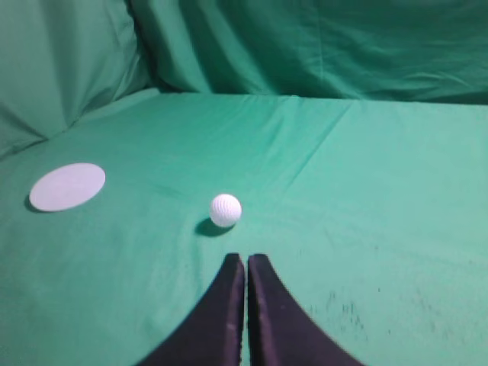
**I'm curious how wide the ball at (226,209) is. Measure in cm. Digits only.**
3.8

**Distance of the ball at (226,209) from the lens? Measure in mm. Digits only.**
451

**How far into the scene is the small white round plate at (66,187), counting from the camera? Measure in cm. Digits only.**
62.1

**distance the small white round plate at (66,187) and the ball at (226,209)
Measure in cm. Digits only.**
32.0

